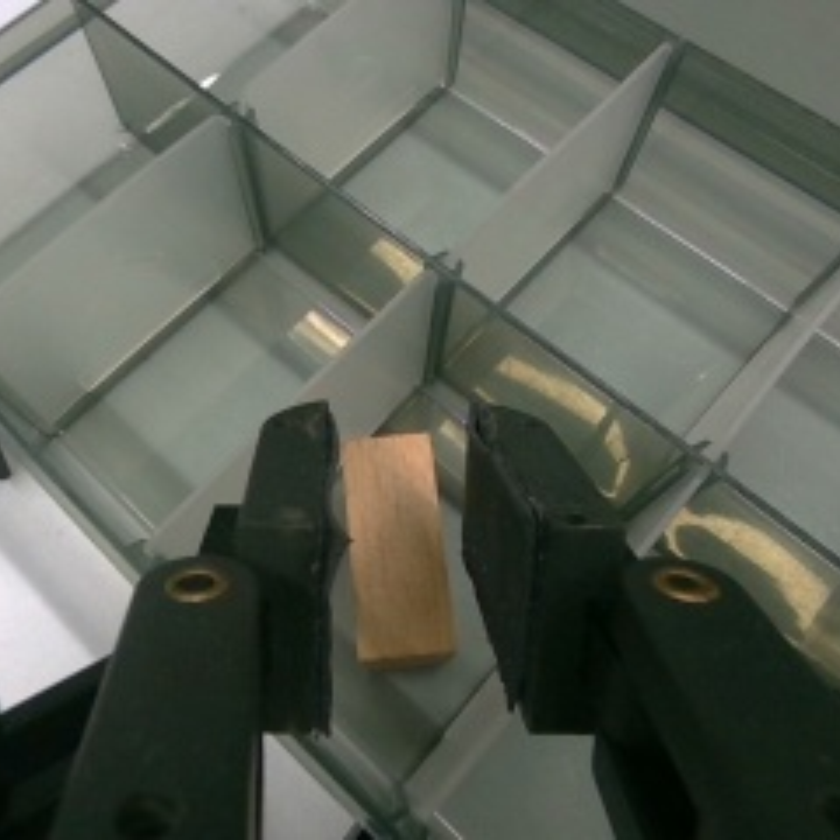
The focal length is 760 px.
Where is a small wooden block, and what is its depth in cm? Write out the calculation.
Pixel: (400, 575)
Opposite edges: (390, 439), (408, 666)
Span in pixels = sqrt((408 - 390)^2 + (666 - 439)^2) = 228 px
Real span ≈ 3.2 cm
Depth = focal length * real span / span in pixels = 760 * 3.2 / 228 = 10.7 cm
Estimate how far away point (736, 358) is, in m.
0.15
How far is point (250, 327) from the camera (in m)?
0.16
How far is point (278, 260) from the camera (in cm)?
16.8
